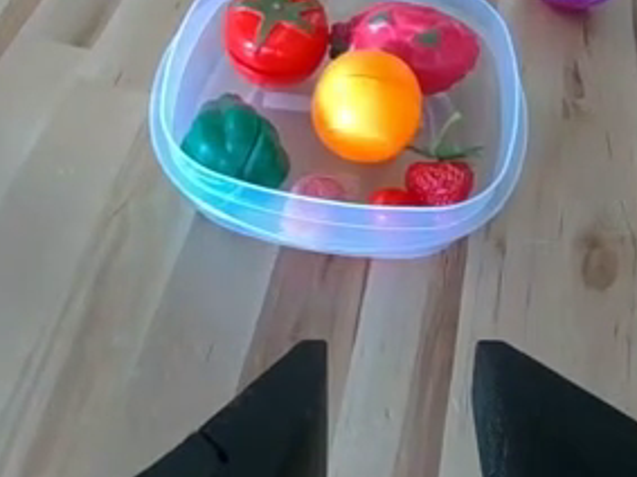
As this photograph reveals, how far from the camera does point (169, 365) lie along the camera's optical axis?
11.76 inches

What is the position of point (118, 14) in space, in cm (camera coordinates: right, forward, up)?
(-11.3, 41.8, 12.6)

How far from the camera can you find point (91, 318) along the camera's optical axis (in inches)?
12.14

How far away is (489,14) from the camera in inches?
14.04

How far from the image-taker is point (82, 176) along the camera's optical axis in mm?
349

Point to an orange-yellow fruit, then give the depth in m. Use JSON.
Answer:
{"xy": [370, 104], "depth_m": 0.329}

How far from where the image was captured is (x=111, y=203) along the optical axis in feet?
1.120

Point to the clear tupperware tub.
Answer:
(174, 133)

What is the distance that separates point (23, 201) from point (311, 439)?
29.3cm

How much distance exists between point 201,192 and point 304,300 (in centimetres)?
6.5

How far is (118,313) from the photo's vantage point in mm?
310

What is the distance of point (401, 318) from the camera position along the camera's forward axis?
12.54 inches

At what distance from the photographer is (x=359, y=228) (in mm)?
308

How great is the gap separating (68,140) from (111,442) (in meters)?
0.155

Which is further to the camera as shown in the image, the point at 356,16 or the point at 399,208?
the point at 356,16

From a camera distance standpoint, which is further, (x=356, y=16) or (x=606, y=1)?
(x=606, y=1)

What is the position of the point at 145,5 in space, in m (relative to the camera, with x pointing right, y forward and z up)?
(-0.099, 0.424, 0.133)

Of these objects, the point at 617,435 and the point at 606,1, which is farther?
the point at 606,1

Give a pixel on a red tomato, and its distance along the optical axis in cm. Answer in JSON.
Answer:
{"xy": [275, 30], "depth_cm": 35.5}

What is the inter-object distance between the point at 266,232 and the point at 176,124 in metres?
0.070
